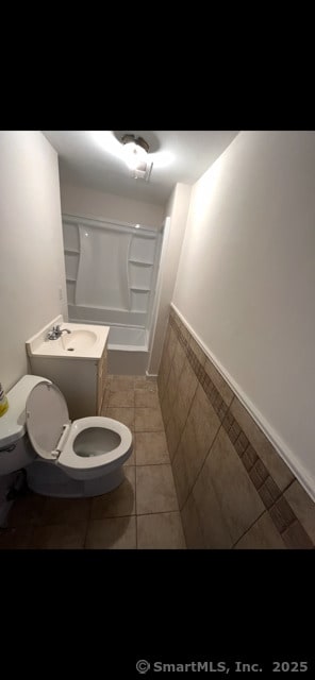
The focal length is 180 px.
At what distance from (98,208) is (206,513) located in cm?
275

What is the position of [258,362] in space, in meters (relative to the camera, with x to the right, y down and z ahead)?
(0.34, 0.08, 0.61)

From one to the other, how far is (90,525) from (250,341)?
50.8 inches

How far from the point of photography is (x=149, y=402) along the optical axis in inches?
74.5

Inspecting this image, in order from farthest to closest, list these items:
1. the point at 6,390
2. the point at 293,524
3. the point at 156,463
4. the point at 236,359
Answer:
1. the point at 156,463
2. the point at 6,390
3. the point at 236,359
4. the point at 293,524

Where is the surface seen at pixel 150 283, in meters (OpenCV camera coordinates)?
(-0.11, -0.86, 2.73)

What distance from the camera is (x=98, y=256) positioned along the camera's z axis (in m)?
2.48

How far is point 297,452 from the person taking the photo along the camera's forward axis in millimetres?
445

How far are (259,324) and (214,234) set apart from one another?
2.34 ft

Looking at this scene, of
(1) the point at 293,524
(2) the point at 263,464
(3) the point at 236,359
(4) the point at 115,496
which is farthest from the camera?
(4) the point at 115,496

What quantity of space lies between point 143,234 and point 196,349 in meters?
1.99

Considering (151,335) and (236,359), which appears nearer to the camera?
(236,359)

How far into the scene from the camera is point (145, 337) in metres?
2.60

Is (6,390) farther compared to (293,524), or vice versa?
(6,390)

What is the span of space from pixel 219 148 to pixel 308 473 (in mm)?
1573

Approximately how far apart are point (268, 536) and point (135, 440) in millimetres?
1151

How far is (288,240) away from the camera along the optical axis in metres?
0.53

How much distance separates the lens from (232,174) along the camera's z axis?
3.04ft

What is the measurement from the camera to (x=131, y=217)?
2.15 m

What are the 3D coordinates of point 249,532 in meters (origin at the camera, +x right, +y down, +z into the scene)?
(0.28, 0.60, 0.55)

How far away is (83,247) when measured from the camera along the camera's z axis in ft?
7.75

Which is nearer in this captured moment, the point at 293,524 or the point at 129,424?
the point at 293,524

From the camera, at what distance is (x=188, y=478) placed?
1013 mm
